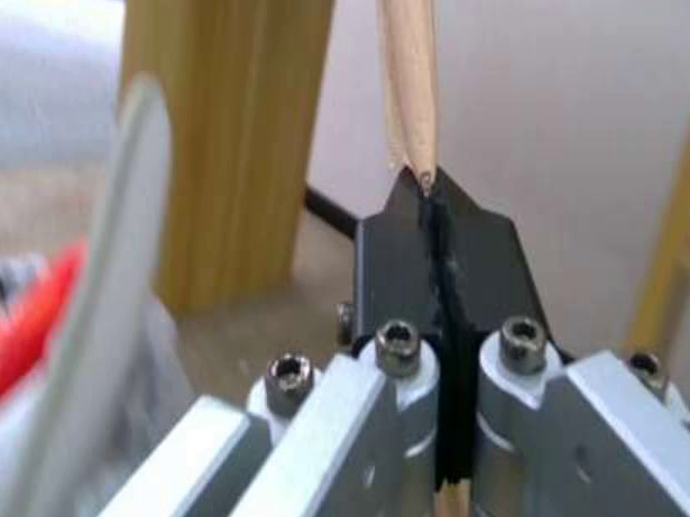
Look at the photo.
Pick the nearer of the spot at pixel (578, 288) and the spot at pixel (65, 147).
[a] the spot at pixel (65, 147)
[b] the spot at pixel (578, 288)
-> [b] the spot at pixel (578, 288)
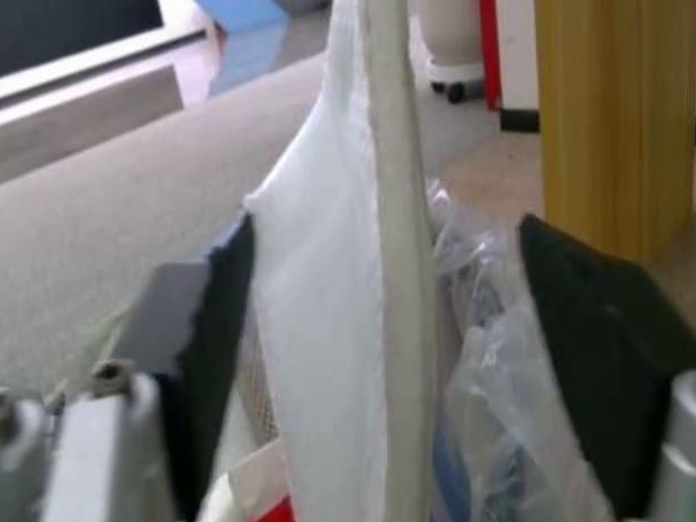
Pick the nearer of the spot at pixel (122, 267) and the spot at pixel (626, 118).
[a] the spot at pixel (626, 118)
[b] the spot at pixel (122, 267)
-> [a] the spot at pixel (626, 118)
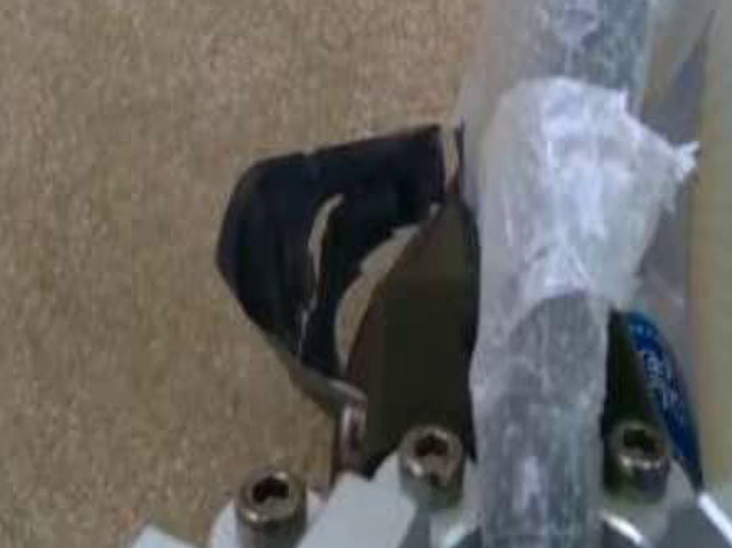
Pick the nearer of the spot at pixel (422, 33) and the spot at pixel (197, 337).
[a] the spot at pixel (197, 337)
[b] the spot at pixel (422, 33)
-> [a] the spot at pixel (197, 337)
